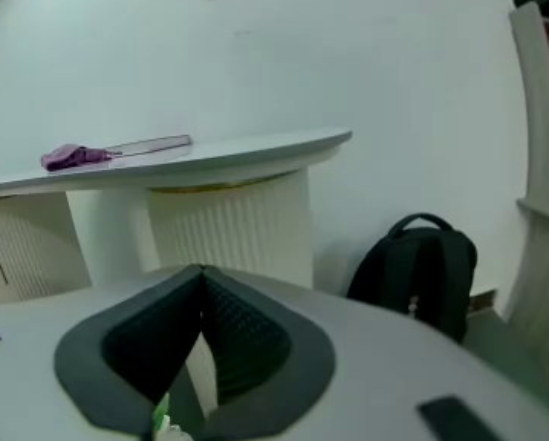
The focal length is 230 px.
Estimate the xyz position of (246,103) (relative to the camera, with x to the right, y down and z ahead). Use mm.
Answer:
(-64, -321, 587)

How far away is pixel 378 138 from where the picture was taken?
614mm

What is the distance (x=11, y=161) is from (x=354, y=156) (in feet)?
5.325

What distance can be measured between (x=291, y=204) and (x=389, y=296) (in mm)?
367

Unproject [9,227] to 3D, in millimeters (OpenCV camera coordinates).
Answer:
(-606, 65, 332)

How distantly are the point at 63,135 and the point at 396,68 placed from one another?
1.212 metres

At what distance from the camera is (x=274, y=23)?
500mm

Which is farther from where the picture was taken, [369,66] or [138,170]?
[369,66]

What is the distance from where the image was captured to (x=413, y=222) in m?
0.582

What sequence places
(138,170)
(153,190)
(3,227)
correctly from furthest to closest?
(3,227)
(153,190)
(138,170)

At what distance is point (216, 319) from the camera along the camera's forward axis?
105 mm

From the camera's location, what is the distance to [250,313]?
0.087 m

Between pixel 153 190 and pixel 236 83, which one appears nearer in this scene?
pixel 153 190

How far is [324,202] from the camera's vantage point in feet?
2.242

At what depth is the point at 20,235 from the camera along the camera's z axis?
360mm

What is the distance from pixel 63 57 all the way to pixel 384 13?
1172 mm

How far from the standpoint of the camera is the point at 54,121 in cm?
61.5

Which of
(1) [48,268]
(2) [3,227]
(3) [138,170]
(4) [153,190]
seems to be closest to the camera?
(3) [138,170]

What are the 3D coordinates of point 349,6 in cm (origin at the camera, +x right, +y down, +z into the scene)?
(25.1, -54.9, 47.9)

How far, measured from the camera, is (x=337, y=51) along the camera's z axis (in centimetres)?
52.9

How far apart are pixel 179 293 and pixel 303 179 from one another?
25.3cm

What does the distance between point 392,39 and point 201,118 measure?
1.948 ft

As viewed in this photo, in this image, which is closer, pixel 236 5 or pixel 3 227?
pixel 3 227
